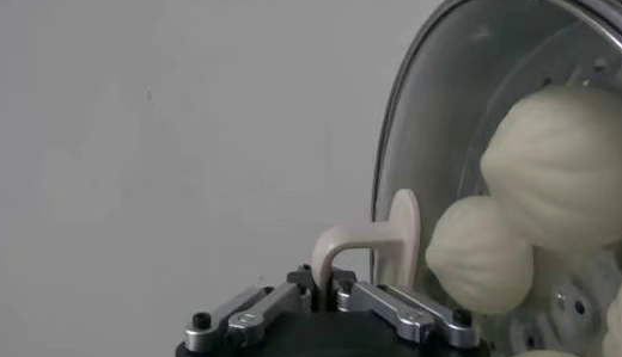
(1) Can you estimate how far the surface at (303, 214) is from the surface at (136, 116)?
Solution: Approx. 233mm
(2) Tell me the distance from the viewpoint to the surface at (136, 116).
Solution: Approx. 464mm
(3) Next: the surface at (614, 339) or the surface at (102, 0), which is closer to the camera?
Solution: The surface at (614, 339)
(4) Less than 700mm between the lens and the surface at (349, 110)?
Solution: Yes
